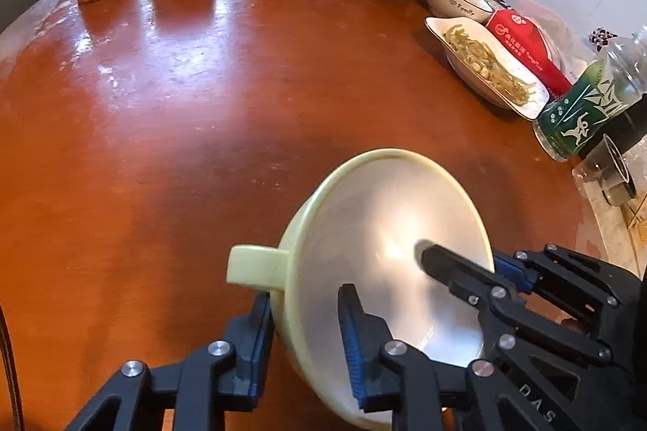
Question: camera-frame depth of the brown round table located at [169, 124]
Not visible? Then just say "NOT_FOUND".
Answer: ~17.2 cm.

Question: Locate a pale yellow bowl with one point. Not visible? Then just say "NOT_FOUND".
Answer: [378, 246]

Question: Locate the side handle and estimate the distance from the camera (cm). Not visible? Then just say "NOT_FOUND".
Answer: [255, 268], 8.7 cm

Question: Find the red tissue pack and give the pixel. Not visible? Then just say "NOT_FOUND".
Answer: [529, 48]

